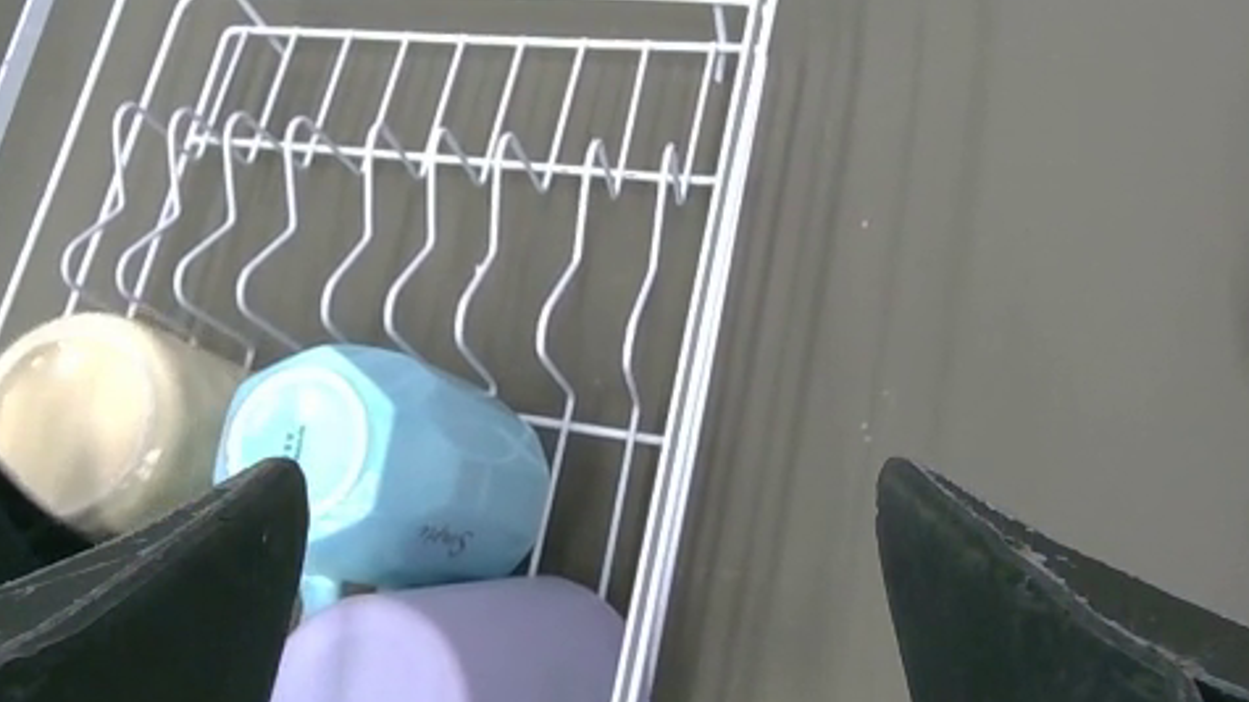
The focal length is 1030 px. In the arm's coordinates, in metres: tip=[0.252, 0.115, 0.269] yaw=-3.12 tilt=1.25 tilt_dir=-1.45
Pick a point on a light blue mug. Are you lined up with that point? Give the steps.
Light blue mug: pixel (424, 469)
Where the gripper would land if lowered straight down: (789, 633)
Offset right in the image ≈ -0.095 m
Offset up in the image ≈ 0.040 m
Image right, in the arm's axes = (cos(yaw), sin(yaw)) = (cos(-3.12), sin(-3.12)) = (-1.000, -0.022)
Image up, in the arm's axes = (-sin(yaw), cos(yaw)) = (0.022, -1.000)
Move = offset right · image right + offset up · image up = -0.095 · (-1.000, -0.022) + 0.040 · (0.022, -1.000) = (0.096, -0.038) m
Target = tip + move = (0.252, 0.115) + (0.096, -0.038) = (0.348, 0.077) m
Length of the move = √(0.096² + (-0.038)²) = 0.103 m
Lined up (within 0.02 m)? 0.103 ≥ 0.02, so no
